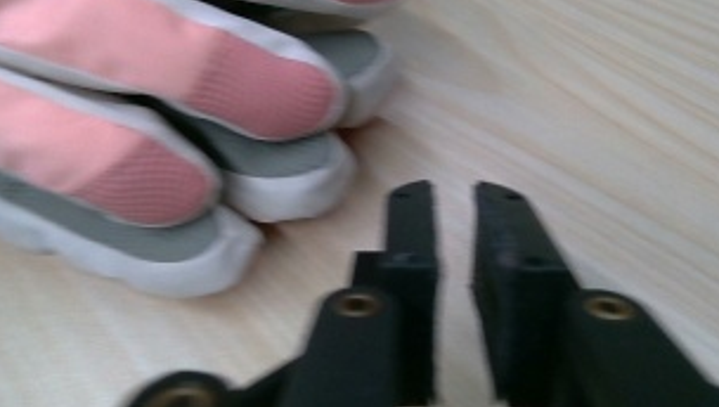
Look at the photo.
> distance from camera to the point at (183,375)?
~6.3 cm
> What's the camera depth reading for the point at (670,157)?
~14.3 cm
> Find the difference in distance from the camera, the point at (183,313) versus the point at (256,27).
~2.5 cm
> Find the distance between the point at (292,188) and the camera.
~13.0 cm
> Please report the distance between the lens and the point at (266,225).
~15.5 cm
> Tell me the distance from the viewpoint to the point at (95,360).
~14.4 cm
